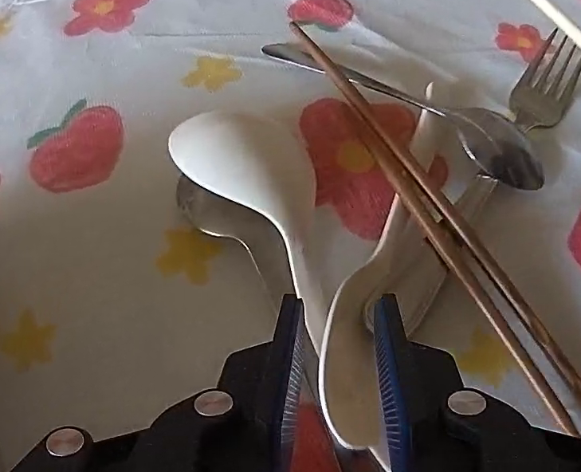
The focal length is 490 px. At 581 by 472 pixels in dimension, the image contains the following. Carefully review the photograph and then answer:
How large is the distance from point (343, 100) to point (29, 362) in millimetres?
170

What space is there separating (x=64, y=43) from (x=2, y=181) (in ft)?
0.308

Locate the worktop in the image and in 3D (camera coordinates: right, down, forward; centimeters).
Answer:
(21, 59), at (-15.9, -9.7, 24.1)

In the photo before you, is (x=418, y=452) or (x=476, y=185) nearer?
(x=418, y=452)

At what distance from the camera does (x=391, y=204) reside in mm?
185

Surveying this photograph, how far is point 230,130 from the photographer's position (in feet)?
0.539

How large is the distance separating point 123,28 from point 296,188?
16.1 centimetres

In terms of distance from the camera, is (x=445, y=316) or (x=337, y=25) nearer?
(x=445, y=316)

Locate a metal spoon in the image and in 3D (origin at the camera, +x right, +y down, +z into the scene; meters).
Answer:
[500, 155], at (0.084, -0.032, 0.182)

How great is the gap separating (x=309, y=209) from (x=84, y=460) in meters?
0.116

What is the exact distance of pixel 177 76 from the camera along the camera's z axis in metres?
0.224

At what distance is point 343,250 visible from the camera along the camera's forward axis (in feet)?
0.581

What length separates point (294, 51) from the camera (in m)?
0.228

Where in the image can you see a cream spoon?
(365, 307)

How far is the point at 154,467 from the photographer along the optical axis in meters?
0.068

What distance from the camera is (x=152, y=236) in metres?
0.184

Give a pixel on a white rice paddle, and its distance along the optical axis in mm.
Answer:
(245,155), 159 mm

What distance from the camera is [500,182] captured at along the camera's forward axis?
186 mm

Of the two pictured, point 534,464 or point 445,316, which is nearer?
point 534,464

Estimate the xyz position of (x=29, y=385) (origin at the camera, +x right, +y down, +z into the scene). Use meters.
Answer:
(-0.097, 0.057, 0.158)

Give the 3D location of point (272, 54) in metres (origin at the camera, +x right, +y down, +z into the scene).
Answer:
(-0.010, -0.087, 0.226)
